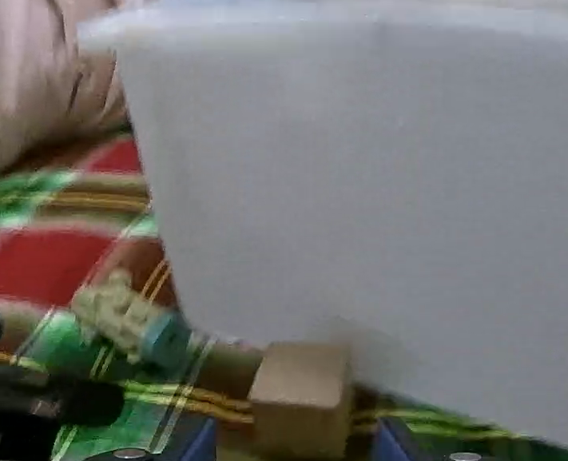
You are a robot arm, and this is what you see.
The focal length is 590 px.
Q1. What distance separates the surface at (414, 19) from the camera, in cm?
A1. 13.5 cm

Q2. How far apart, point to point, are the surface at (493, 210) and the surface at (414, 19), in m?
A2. 0.055 m

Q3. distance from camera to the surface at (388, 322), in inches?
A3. 7.7 in

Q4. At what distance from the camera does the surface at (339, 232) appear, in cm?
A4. 18.9 cm

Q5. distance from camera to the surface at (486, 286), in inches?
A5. 6.6 in

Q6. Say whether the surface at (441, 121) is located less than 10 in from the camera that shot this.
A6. Yes

